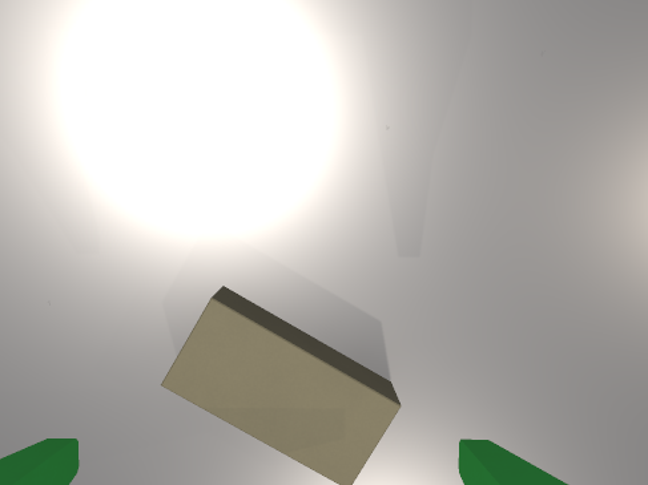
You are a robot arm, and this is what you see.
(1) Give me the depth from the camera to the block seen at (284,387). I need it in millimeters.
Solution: 159 mm
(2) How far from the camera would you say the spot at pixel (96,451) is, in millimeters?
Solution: 182 mm
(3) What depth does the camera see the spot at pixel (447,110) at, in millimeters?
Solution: 176 mm
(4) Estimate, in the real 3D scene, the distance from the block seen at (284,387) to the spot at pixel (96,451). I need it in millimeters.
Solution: 76 mm
